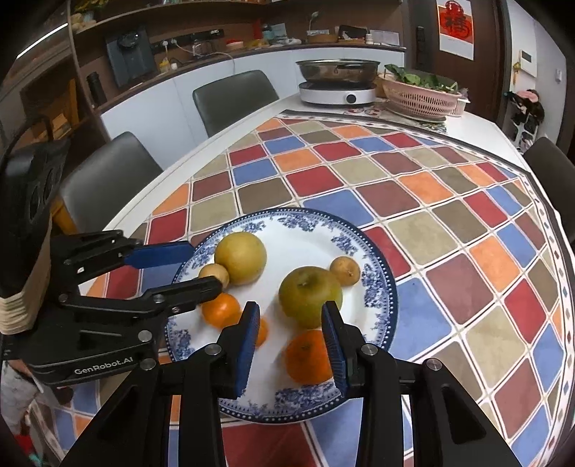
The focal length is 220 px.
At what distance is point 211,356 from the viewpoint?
0.229 ft

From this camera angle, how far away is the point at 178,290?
0.120 m

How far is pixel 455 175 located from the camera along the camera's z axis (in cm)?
29.4

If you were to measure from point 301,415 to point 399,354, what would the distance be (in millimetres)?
91

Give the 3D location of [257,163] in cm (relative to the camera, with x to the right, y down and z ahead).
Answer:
(-5.3, -12.5, 38.1)

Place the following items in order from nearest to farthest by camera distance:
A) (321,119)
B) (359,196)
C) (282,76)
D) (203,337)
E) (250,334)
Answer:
(250,334), (203,337), (359,196), (321,119), (282,76)

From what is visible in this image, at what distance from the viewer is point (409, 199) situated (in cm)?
26.6

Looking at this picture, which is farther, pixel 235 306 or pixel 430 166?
pixel 430 166

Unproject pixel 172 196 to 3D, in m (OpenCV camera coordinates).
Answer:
(-0.202, -0.067, 0.355)

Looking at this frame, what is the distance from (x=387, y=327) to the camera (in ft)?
0.491

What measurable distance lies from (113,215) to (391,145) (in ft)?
2.773

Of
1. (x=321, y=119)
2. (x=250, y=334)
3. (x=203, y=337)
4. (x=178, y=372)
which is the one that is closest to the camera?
(x=178, y=372)

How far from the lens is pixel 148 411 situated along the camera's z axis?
0.040m

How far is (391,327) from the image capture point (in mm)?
148

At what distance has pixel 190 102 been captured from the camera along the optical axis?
2.934ft

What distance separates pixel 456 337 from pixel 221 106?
87.8 cm

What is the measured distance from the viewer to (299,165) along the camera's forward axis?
355 millimetres

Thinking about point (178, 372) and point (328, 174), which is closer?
point (178, 372)

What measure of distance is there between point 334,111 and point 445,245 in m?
0.496

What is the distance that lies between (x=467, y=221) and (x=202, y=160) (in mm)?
490

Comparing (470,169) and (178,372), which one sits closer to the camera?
(178,372)

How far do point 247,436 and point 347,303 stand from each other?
0.142m

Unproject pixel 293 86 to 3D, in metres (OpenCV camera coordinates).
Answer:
(0.045, -1.194, 1.527)
